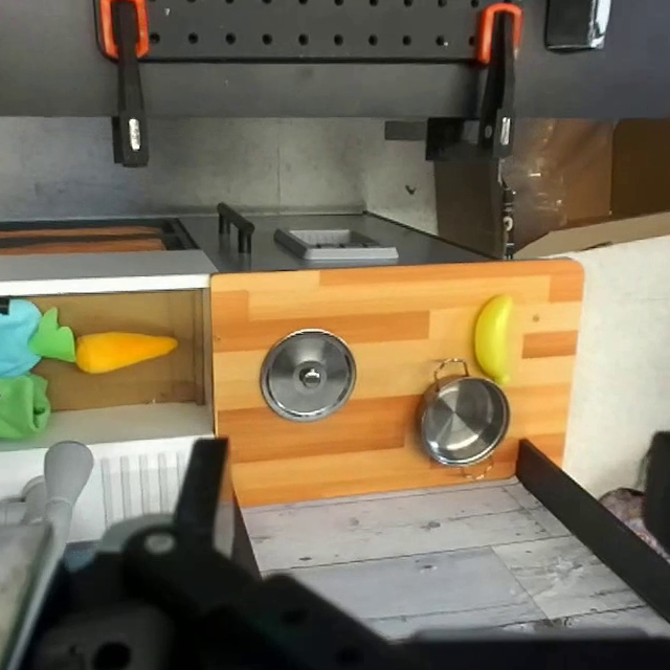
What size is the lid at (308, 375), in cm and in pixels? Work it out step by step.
True size ≈ 9.7 cm
Edges: (261, 375), (355, 375)
Size in pixels = 355 − 261 = 94 px
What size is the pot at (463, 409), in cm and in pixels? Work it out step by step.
True size ≈ 10.6 cm
Edges: (430, 458), (487, 379)
Size in pixels = √((487 − 430)² + (458 − 379)²) = 97 px
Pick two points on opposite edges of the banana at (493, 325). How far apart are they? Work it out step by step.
True size ≈ 8.7 cm
Edges: (491, 377), (495, 296)
Size in pixels = √((495 − 491)² + (377 − 296)²) = 81 px
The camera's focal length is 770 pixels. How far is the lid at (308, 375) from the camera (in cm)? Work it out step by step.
Depth = focal length × true size / size in pixels = 770 × 9.7 / 94 = 79.5 cm
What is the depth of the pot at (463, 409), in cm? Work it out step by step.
Depth = focal length × true size / size in pixels = 770 × 10.6 / 97 = 84.1 cm
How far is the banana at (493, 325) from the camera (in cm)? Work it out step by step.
Depth = focal length × true size / size in pixels = 770 × 8.7 / 81 = 82.7 cm
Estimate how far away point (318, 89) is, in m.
0.572
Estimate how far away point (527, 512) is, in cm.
84.7
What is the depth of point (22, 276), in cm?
76.4
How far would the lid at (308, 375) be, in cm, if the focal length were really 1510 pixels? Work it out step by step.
Depth = focal length × true size / size in pixels = 1510 × 9.7 / 94 = 155.8 cm
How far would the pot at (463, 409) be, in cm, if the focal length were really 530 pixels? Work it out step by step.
Depth = focal length × true size / size in pixels = 530 × 10.6 / 97 = 57.9 cm
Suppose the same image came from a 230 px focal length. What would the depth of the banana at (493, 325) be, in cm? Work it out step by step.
Depth = focal length × true size / size in pixels = 230 × 8.7 / 81 = 24.7 cm
